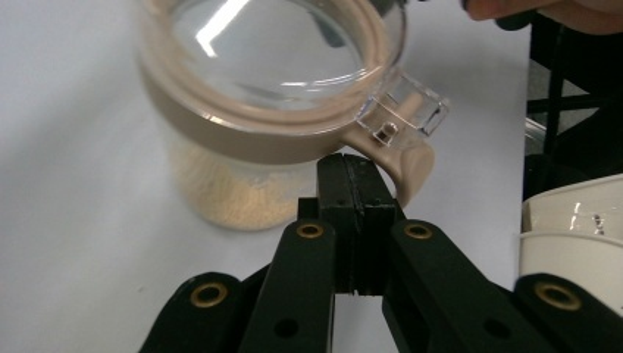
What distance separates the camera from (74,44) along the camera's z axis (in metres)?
0.18

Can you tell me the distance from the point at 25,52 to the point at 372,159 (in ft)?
0.65

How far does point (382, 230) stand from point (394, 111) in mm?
43

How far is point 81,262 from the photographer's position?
13.7cm

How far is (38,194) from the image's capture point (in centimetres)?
14.4

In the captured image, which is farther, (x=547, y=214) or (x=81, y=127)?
(x=547, y=214)

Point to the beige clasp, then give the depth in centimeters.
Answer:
(400,158), 10.3 centimeters

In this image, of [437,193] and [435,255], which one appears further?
[437,193]

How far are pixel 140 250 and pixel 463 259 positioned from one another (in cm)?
13.7

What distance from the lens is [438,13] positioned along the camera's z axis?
0.28 meters

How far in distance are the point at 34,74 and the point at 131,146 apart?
66mm

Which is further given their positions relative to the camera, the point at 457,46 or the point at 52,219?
the point at 457,46

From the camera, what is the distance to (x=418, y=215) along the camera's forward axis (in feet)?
0.63

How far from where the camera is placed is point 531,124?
1249mm

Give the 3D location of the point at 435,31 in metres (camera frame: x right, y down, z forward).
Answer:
(0.106, -0.124, 0.271)

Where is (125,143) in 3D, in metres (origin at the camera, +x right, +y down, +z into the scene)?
(-0.096, -0.017, 0.165)

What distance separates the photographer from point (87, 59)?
0.18 meters

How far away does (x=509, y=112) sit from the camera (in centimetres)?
25.2
